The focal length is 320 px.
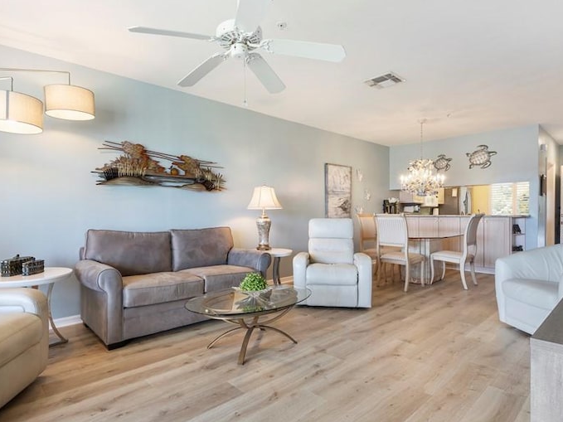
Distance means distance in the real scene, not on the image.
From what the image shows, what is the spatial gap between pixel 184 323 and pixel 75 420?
127cm

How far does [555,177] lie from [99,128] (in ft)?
28.8

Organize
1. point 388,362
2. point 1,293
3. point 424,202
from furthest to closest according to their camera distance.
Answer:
1. point 424,202
2. point 388,362
3. point 1,293

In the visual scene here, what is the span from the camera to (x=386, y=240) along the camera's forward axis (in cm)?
470

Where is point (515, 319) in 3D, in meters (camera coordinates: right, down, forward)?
(2.02, 0.95, 2.91)

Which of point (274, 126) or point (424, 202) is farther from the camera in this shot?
point (424, 202)

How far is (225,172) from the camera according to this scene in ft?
14.2

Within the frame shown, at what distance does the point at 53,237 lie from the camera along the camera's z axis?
9.63 feet

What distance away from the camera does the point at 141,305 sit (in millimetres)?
2551

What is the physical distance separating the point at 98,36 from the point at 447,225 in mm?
6126

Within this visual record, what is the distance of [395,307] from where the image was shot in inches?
145

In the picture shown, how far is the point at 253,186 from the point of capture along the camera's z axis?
4.68 metres

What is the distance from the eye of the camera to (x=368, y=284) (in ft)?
11.6

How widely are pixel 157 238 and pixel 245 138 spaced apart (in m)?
2.00

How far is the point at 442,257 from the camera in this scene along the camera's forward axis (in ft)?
15.5

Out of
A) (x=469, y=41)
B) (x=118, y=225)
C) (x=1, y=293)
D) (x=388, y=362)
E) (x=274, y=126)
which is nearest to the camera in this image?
(x=1, y=293)

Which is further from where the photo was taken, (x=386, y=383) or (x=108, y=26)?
(x=108, y=26)

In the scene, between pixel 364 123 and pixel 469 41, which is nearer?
pixel 469 41

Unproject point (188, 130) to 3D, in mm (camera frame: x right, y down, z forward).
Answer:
(-1200, -1023, 3939)

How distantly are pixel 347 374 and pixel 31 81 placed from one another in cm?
370

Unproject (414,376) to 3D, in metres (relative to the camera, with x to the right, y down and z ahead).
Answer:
(0.86, 1.09, 2.14)

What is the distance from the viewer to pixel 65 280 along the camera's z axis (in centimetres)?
299

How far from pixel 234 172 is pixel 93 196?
1.83 meters
